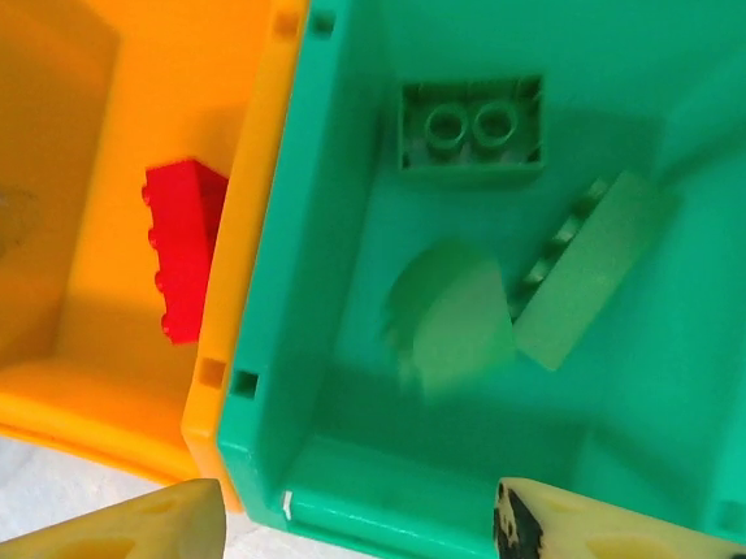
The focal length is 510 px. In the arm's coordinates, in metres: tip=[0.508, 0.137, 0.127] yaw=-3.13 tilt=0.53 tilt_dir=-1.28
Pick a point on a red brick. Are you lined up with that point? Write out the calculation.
Red brick: pixel (181, 246)
Spot straight below the gripper: (399, 417)
Error right in the picture ~ -0.073 m
Error up in the picture ~ 0.063 m
Picture right, in the arm's axes = (cos(yaw), sin(yaw)) = (cos(-3.13), sin(-3.13)) = (-1.000, -0.012)
Picture up, in the arm's axes = (-sin(yaw), cos(yaw)) = (0.012, -1.000)
Move = error right * picture right + error up * picture up = -0.073 * (-1.000, -0.012) + 0.063 * (0.012, -1.000) = (0.074, -0.062) m
New position = tip + move = (0.508, 0.137) + (0.074, -0.062) = (0.582, 0.075) m
Distance to move = sqrt(0.074**2 + (-0.062)**2) = 0.097 m
Lined up (within 0.02 m)? 0.097 >= 0.02, so no
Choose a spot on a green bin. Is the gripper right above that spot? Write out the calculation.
Green bin: pixel (332, 428)
Spot straight below the gripper: (399, 417)
Error right in the picture ~ -0.027 m
Error up in the picture ~ -0.005 m
Picture right, in the arm's axes = (cos(yaw), sin(yaw)) = (cos(-3.13), sin(-3.13)) = (-1.000, -0.012)
Picture up, in the arm's axes = (-sin(yaw), cos(yaw)) = (0.012, -1.000)
Move = error right * picture right + error up * picture up = -0.027 * (-1.000, -0.012) + (-0.005) * (0.012, -1.000) = (0.027, 0.005) m
New position = tip + move = (0.508, 0.137) + (0.027, 0.005) = (0.535, 0.142) m
Distance to move = sqrt(0.027**2 + 0.005**2) = 0.027 m
Lined up (within 0.02 m)? 0.027 >= 0.02, so no
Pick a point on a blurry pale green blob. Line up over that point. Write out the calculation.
Blurry pale green blob: pixel (449, 317)
Spot straight below the gripper: (399, 417)
Error right in the picture ~ 0.018 m
Error up in the picture ~ 0.037 m
Picture right, in the arm's axes = (cos(yaw), sin(yaw)) = (cos(-3.13), sin(-3.13)) = (-1.000, -0.012)
Picture up, in the arm's axes = (-sin(yaw), cos(yaw)) = (0.012, -1.000)
Move = error right * picture right + error up * picture up = 0.018 * (-1.000, -0.012) + 0.037 * (0.012, -1.000) = (-0.018, -0.037) m
New position = tip + move = (0.508, 0.137) + (-0.018, -0.037) = (0.490, 0.100) m
Distance to move = sqrt((-0.018)**2 + (-0.037)**2) = 0.041 m
Lined up to begin with (within 0.02 m)? 0.041 >= 0.02, so no
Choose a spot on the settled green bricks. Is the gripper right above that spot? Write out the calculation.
Settled green bricks: pixel (471, 124)
Spot straight below the gripper: (399, 417)
Error right in the picture ~ 0.027 m
Error up in the picture ~ 0.103 m
Picture right, in the arm's axes = (cos(yaw), sin(yaw)) = (cos(-3.13), sin(-3.13)) = (-1.000, -0.012)
Picture up, in the arm's axes = (-sin(yaw), cos(yaw)) = (0.012, -1.000)
Move = error right * picture right + error up * picture up = 0.027 * (-1.000, -0.012) + 0.103 * (0.012, -1.000) = (-0.026, -0.103) m
New position = tip + move = (0.508, 0.137) + (-0.026, -0.103) = (0.482, 0.034) m
Distance to move = sqrt((-0.026)**2 + (-0.103)**2) = 0.106 m
Lined up (within 0.02 m)? 0.106 >= 0.02, so no
